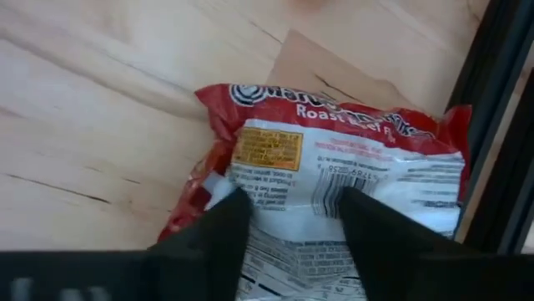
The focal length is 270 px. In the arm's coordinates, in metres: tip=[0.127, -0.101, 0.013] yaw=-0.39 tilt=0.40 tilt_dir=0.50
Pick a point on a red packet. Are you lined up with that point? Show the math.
Red packet: at (334, 184)
Going straight down, the gripper lands at: (297, 199)
Error right in the picture ≈ 0.009 m
Error up in the picture ≈ 0.007 m
Picture right, in the arm's axes = (cos(yaw), sin(yaw)) = (cos(-0.39), sin(-0.39)) = (0.925, -0.380)
Picture up, in the arm's axes = (-sin(yaw), cos(yaw)) = (0.380, 0.925)
Move = error right × picture right + error up × picture up = 0.009 × (0.925, -0.380) + 0.007 × (0.380, 0.925) = (0.011, 0.003) m
New position = tip + move = (0.127, -0.101) + (0.011, 0.003) = (0.138, -0.098) m
Length of the move = √(0.011² + 0.003²) = 0.011 m
Lined up (within 0.02 m)? 0.011 < 0.02, so yes
